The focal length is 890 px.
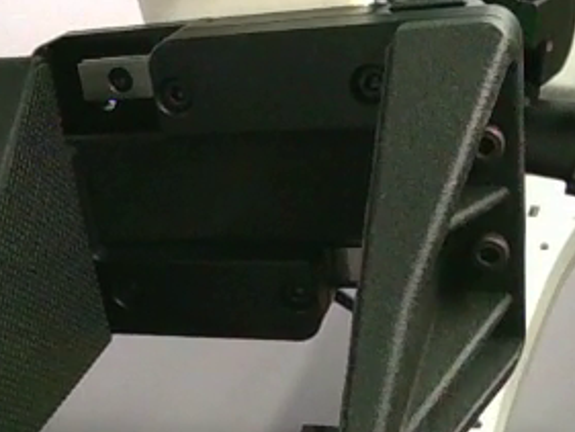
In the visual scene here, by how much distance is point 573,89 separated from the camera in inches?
19.38

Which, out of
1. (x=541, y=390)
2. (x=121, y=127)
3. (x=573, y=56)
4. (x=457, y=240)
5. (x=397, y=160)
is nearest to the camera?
(x=397, y=160)

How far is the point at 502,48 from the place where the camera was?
0.152 metres

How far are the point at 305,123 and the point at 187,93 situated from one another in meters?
0.025

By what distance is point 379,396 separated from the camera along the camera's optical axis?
131 millimetres

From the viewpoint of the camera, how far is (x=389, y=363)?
133 millimetres

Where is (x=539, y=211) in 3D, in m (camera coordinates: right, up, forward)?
(0.142, 0.002, 0.512)

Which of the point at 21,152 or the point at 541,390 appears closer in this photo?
the point at 21,152

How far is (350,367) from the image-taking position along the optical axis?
135mm

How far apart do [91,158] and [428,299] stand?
0.083m

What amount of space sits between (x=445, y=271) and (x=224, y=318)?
0.169ft

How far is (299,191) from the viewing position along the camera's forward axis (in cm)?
18.2

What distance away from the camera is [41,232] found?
6.89 inches

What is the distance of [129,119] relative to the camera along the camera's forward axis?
0.190 metres

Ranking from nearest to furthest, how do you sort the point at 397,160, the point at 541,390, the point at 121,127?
the point at 397,160, the point at 121,127, the point at 541,390

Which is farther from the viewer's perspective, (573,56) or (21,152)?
(573,56)

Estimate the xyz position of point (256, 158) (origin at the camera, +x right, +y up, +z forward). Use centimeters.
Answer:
(-0.6, 1.2, 18.2)

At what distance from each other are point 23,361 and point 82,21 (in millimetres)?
585

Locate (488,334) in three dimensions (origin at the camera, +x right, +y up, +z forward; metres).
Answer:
(0.037, -0.022, 0.164)

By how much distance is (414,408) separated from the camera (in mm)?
142

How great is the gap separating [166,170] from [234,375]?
2.098ft

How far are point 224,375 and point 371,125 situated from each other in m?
0.663
